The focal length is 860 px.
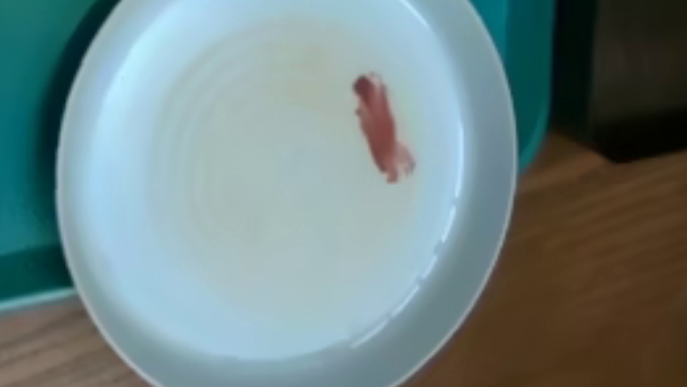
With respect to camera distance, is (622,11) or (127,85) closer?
(127,85)

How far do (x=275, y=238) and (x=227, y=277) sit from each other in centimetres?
2.4

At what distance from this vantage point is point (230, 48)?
30.6 cm

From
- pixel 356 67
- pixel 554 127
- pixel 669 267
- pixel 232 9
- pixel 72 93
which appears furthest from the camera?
pixel 669 267

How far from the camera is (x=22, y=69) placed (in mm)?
278

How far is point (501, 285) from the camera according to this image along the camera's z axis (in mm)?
423

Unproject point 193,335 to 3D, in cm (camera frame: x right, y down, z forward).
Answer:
(-5.7, 5.3, 31.7)

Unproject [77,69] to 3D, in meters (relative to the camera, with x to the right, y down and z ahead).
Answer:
(-0.086, -0.040, 0.266)

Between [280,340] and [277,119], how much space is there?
87mm

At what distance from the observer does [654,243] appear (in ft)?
1.55

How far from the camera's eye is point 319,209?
33.7 centimetres

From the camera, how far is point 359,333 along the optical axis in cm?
35.5

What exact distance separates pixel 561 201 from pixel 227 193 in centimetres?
18.5

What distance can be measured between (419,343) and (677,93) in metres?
0.20

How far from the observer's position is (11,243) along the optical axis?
29.1cm

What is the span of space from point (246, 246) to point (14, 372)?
98mm

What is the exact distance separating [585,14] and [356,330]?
15.9 cm

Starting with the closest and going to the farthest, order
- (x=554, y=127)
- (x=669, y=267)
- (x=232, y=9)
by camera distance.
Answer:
(x=232, y=9), (x=554, y=127), (x=669, y=267)

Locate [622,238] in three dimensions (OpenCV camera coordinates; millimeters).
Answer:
(140, 22, 458)

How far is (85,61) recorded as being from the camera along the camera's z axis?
26.7cm

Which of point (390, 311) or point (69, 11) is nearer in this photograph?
point (69, 11)

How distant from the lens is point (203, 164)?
0.31 metres

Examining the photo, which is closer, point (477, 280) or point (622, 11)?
point (477, 280)
